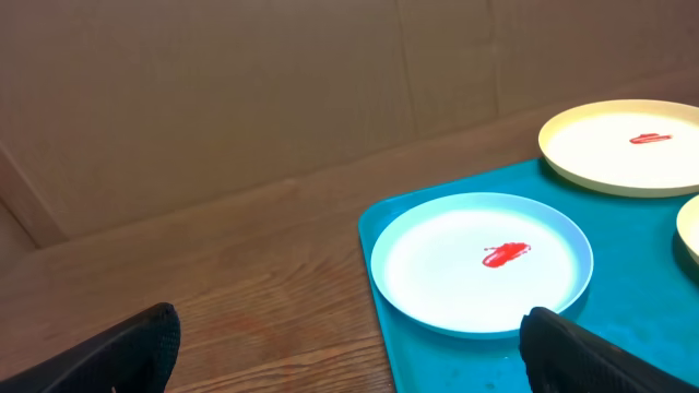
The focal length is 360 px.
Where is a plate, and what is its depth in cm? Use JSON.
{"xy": [482, 257], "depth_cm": 33.0}
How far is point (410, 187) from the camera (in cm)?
48.6
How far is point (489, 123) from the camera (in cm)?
60.0
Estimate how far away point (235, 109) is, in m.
0.559
